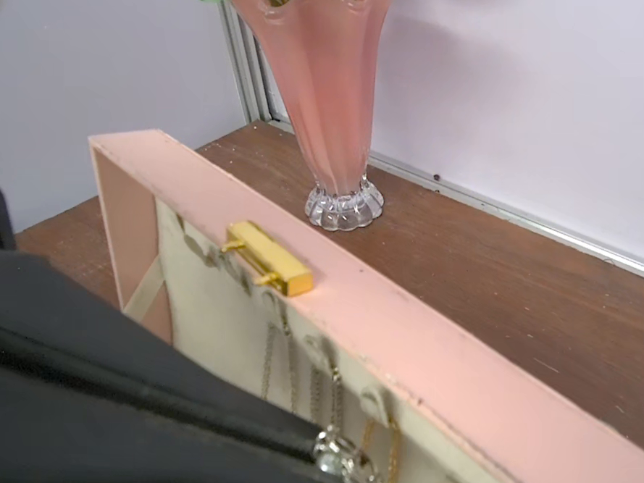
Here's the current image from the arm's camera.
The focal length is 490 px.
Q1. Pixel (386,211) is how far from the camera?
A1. approximately 60.1 cm

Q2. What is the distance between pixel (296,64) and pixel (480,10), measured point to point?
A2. approximately 19.7 cm

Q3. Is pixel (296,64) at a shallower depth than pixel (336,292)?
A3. nope

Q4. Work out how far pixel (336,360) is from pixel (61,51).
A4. approximately 64.4 cm

